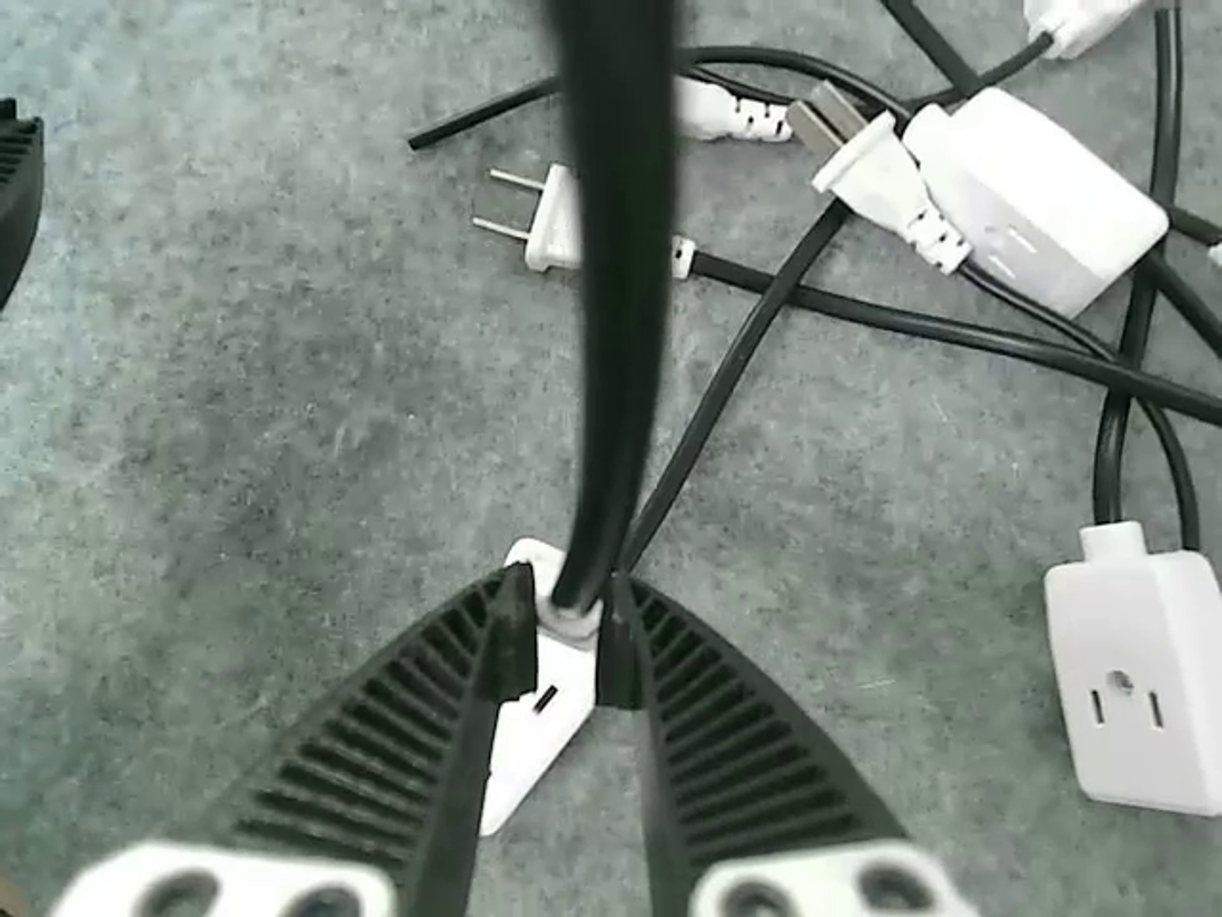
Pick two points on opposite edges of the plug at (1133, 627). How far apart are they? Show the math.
Real span ~ 5.6 cm
Edges: (1133, 522), (1133, 805)
Span in pixels = 805 - 522 = 283 px
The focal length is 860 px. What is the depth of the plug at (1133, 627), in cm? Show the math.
Depth = focal length * real span / span in pixels = 860 * 5.6 / 283 = 17.0 cm
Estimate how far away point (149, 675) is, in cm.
20.1
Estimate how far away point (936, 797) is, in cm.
19.4
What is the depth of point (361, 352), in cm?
20.6
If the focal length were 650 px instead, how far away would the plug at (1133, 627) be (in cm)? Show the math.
Depth = focal length * real span / span in pixels = 650 * 5.6 / 283 = 12.9 cm
